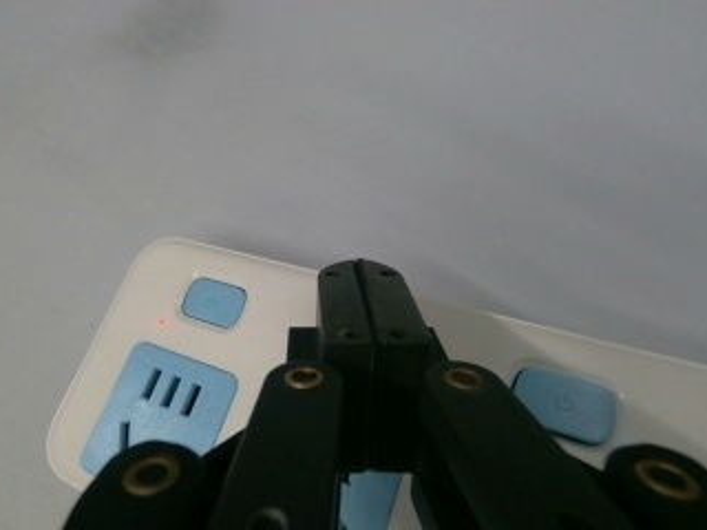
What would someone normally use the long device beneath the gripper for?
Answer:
Plugging in electrical devices
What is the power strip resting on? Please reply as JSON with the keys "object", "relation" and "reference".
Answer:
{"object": "power strip", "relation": "on", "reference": "pale grey surface"}
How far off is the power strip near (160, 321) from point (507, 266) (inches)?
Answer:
about 3.8 inches
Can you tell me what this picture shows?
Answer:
A black robotic gripper with its jaws closed is above a white power strip with blue sockets and buttons, resting on a plain pale grey surface.
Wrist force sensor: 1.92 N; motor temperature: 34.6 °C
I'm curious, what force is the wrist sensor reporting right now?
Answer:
1.92 N
